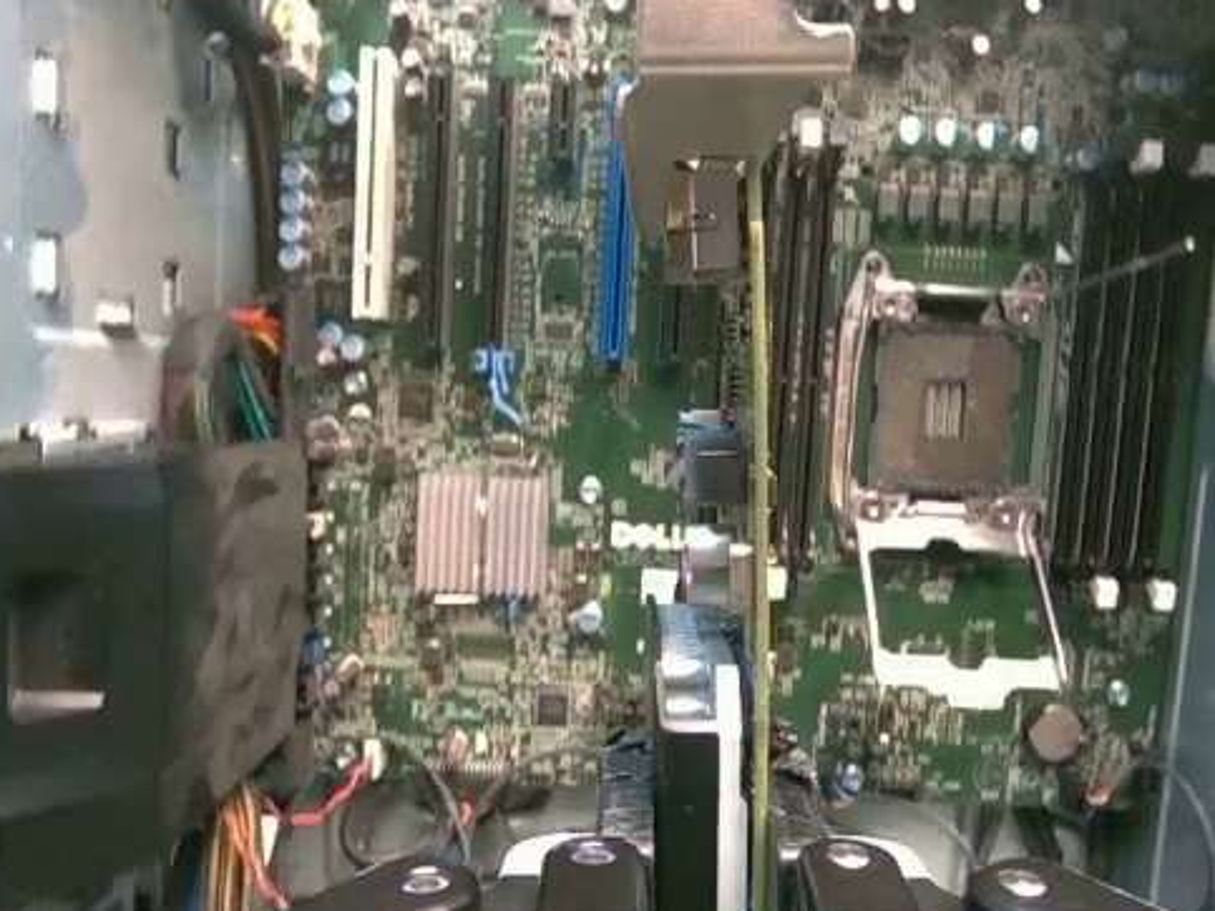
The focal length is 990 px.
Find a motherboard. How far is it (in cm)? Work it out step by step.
Pixel: (989, 205)
Edge pixels: (287, 330), (1195, 364)
Size in pixels = √((1195 - 287)² + (364 - 330)²) = 909 px
True size ≈ 31.2 cm
Distance from the camera = focal length · true size / size in pixels = 990 · 31.2 / 909 = 34.0 cm
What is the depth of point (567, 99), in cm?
32.8
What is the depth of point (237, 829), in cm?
27.9
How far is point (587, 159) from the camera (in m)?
0.34
